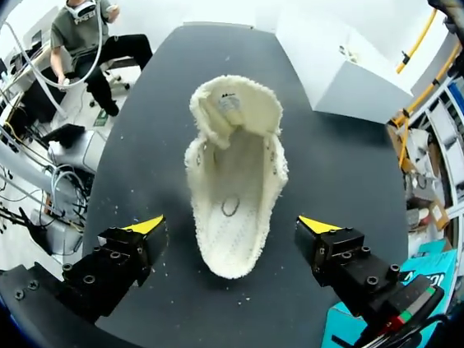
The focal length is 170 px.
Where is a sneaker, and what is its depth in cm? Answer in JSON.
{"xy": [236, 178], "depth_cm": 24.3}
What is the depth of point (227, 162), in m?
0.25
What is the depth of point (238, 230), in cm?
21.0
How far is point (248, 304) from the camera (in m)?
0.17
